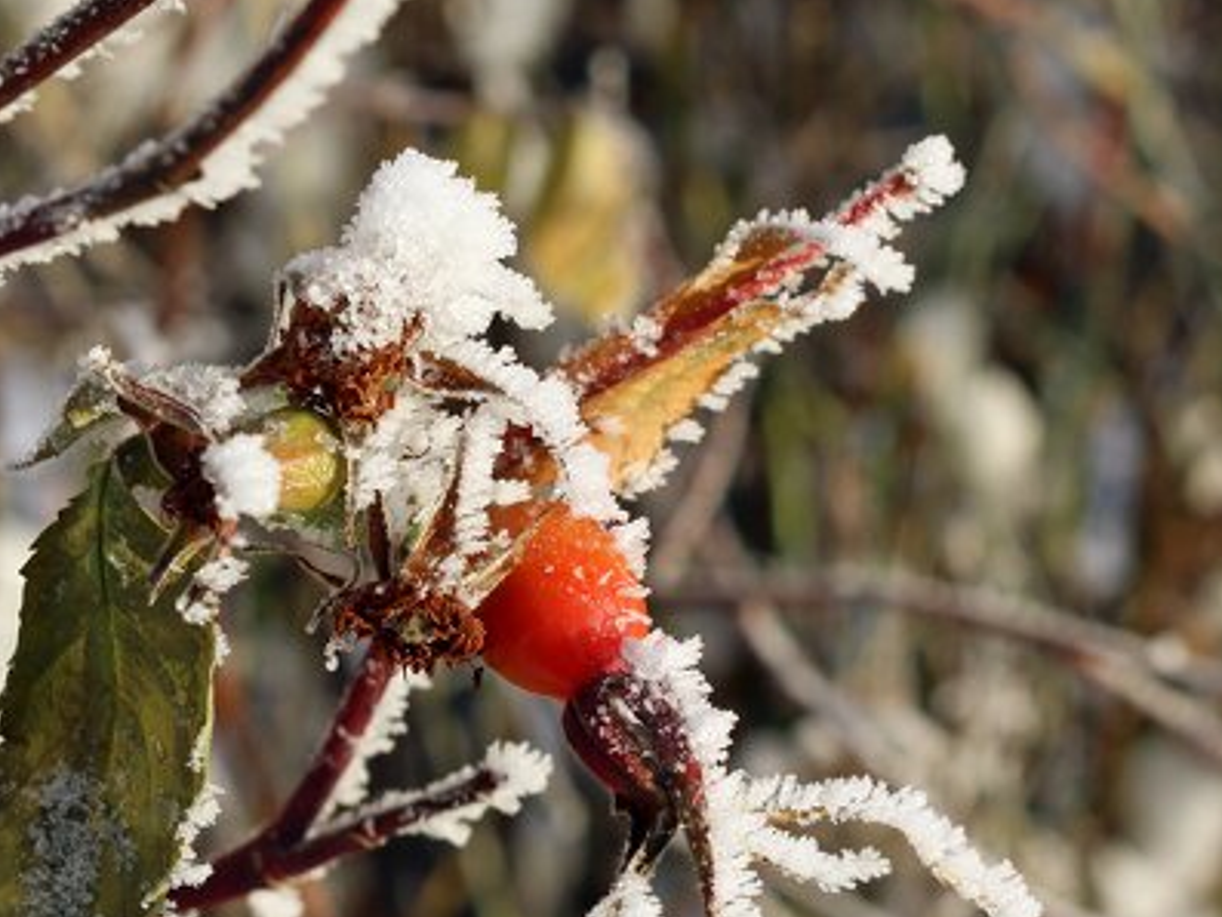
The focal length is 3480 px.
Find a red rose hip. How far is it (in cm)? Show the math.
Pixel: (561, 607)
Edge pixels: (527, 690), (601, 524)
Apparent span = sqrt((601 - 527)**2 + (690 - 524)**2) = 182 px
Actual span ~ 1.1 cm
Distance from the camera = focal length * actual span / apparent span = 3480 * 1.1 / 182 = 21.0 cm
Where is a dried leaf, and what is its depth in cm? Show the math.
Pixel: (694, 343)
Edge pixels: (595, 441), (811, 229)
Apparent span = sqrt((811 - 595)**2 + (441 - 229)**2) = 303 px
Actual span ~ 1.8 cm
Distance from the camera = focal length * actual span / apparent span = 3480 * 1.8 / 303 = 20.7 cm
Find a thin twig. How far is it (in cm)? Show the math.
Pixel: (303, 795)
Edge pixels: (220, 906), (395, 660)
Apparent span = sqrt((395 - 220)**2 + (906 - 660)**2) = 302 px
Actual span ~ 2.1 cm
Distance from the camera = focal length * actual span / apparent span = 3480 * 2.1 / 302 = 24.2 cm
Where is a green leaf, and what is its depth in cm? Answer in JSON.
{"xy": [72, 813], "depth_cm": 20.2}
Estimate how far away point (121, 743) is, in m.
0.20
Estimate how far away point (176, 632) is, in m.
0.20
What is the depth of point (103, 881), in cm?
20.0
